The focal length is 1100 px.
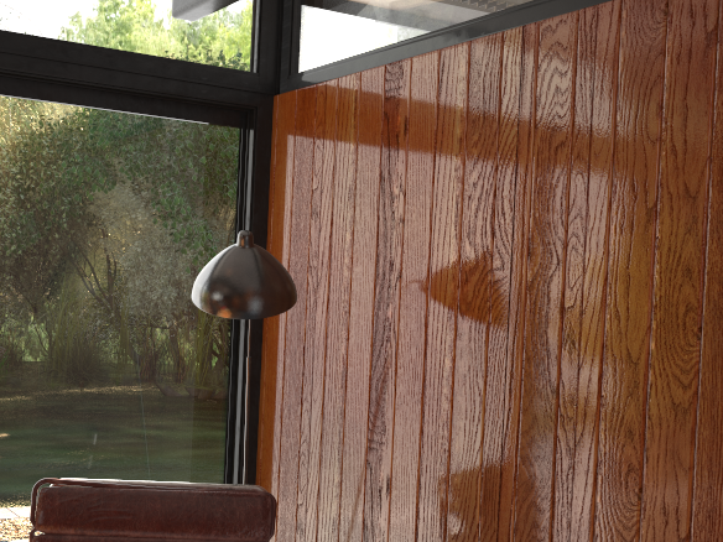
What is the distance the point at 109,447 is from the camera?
3.18 m

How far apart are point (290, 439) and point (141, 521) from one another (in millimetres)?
666

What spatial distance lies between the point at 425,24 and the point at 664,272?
1.06 m

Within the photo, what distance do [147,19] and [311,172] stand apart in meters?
0.65

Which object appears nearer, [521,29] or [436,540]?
[521,29]

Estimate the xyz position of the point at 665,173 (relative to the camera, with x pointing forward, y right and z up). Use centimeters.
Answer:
(203, 56, 18)

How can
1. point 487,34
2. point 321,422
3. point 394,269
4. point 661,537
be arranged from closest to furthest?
point 661,537
point 487,34
point 394,269
point 321,422

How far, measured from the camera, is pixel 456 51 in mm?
2604

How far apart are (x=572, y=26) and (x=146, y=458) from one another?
5.86 ft

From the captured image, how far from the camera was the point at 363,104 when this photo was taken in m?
2.94

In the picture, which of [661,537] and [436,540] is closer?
[661,537]

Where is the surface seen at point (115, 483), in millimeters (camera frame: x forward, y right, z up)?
(2690, -607, -525)

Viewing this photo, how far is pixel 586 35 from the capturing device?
2234mm

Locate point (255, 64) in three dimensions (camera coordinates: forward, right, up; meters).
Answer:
(3.37, -0.32, 0.63)

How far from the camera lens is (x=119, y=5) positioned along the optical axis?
3147 millimetres

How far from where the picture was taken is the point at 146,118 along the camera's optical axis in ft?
10.6

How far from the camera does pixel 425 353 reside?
264 cm

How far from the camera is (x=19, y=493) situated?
9.97 ft

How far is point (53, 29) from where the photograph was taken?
3.05 metres

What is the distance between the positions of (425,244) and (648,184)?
72 cm

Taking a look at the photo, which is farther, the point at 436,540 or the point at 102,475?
the point at 102,475

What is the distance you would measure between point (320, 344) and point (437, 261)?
0.59 metres

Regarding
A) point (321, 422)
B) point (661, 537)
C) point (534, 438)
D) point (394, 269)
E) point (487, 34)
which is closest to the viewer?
point (661, 537)
